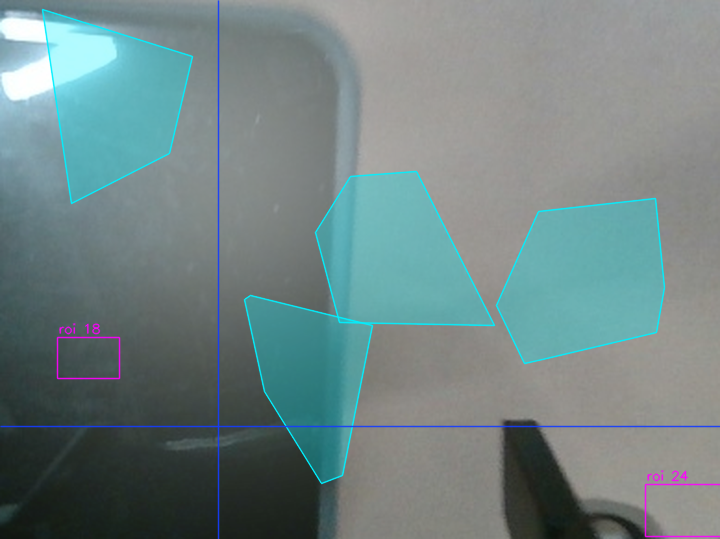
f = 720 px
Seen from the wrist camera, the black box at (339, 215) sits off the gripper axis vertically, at 0.04 m up.
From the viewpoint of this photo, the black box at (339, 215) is 0.22 m away.
